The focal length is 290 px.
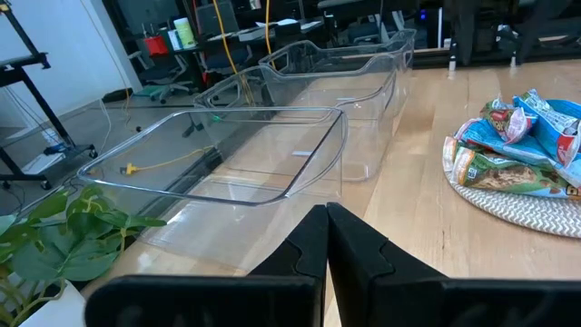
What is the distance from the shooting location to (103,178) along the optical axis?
0.321 metres

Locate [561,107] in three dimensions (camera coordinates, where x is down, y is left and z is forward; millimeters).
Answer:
(-61, -279, 301)

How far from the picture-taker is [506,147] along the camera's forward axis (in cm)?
28.3

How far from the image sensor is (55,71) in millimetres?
3664

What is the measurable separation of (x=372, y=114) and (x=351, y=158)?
2.49 inches

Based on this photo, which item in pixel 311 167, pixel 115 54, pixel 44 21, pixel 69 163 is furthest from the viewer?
pixel 115 54

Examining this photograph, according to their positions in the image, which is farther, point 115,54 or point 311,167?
point 115,54

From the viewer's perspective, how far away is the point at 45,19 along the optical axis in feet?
11.475

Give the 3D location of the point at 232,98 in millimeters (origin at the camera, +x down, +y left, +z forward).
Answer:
(-109, 96, 473)

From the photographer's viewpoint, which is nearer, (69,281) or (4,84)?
(69,281)

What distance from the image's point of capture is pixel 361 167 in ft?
1.206

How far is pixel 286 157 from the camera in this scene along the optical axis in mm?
439

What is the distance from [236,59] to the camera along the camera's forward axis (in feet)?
7.853

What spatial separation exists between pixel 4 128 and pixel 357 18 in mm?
4434

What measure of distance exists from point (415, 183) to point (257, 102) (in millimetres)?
310

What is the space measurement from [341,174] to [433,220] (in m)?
0.123

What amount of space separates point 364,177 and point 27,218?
356mm

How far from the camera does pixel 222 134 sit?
0.425 meters

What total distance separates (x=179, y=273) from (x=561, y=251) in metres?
0.335

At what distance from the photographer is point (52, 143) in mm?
3141

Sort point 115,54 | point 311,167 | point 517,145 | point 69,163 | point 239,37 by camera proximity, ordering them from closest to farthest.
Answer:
point 311,167, point 517,145, point 239,37, point 69,163, point 115,54

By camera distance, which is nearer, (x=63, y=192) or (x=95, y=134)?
(x=63, y=192)

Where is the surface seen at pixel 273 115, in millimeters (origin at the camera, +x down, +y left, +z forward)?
(-61, 23, 352)
